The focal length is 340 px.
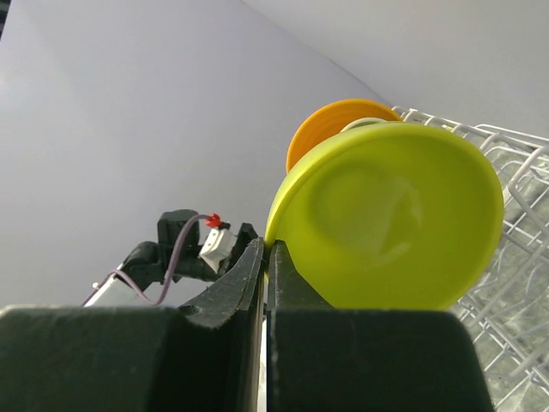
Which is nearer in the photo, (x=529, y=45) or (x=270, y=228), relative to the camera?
(x=270, y=228)

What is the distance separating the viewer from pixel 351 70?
0.776 meters

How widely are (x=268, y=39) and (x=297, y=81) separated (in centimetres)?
11.7

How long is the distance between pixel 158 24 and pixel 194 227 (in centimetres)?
48.0

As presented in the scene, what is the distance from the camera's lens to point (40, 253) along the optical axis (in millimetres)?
891

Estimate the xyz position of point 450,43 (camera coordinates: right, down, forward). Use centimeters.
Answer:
(18.9, -17.9, 37.1)

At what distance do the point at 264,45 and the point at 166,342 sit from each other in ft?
2.748

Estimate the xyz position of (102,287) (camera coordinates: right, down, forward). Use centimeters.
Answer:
(-31.5, 14.8, 59.0)

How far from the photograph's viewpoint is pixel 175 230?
0.571 m

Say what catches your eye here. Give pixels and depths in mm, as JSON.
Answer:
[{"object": "end lime-green bowl", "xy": [386, 215], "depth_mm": 180}]

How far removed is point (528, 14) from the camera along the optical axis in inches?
10.42

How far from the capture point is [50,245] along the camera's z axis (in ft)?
2.905

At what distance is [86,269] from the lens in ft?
3.024

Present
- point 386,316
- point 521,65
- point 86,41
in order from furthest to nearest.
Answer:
point 86,41
point 521,65
point 386,316

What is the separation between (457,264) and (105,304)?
23.54 inches

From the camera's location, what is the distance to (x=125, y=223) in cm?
88.9

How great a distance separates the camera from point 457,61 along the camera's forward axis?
40.0 centimetres

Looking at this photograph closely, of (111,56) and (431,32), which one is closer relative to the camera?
(431,32)
